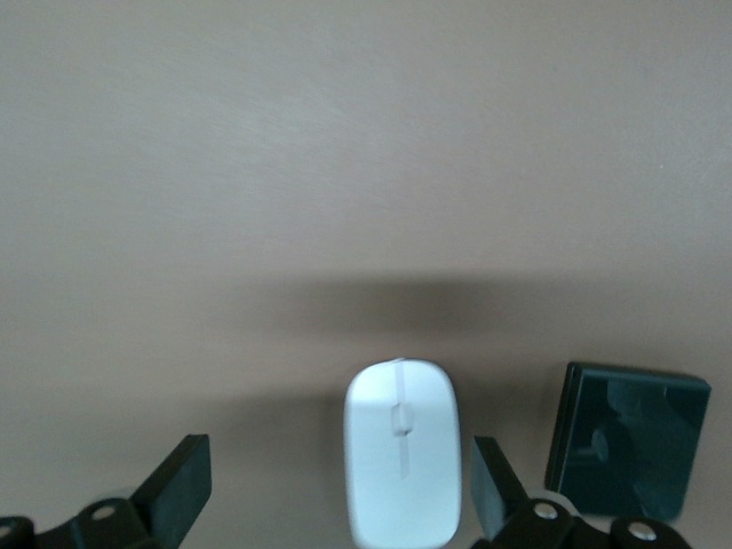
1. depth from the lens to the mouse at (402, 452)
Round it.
9 in
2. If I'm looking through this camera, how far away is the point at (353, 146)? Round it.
9 in
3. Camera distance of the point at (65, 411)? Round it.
10 in
